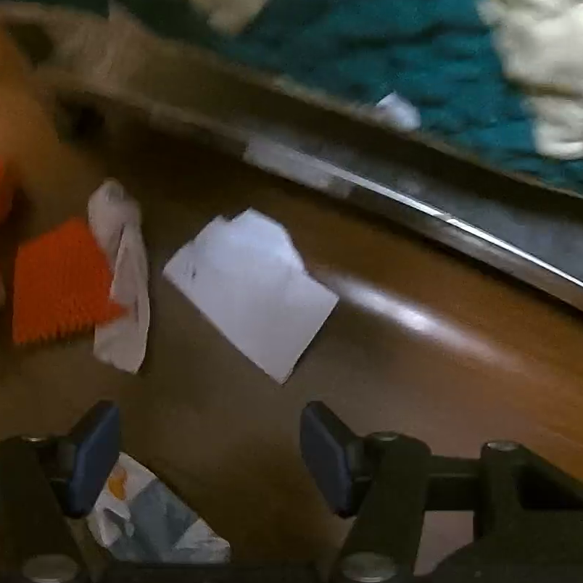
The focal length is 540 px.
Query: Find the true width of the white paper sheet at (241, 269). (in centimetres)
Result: 8.5 centimeters
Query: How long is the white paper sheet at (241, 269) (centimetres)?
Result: 12.3 centimeters
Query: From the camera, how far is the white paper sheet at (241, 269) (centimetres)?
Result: 42.1 centimeters
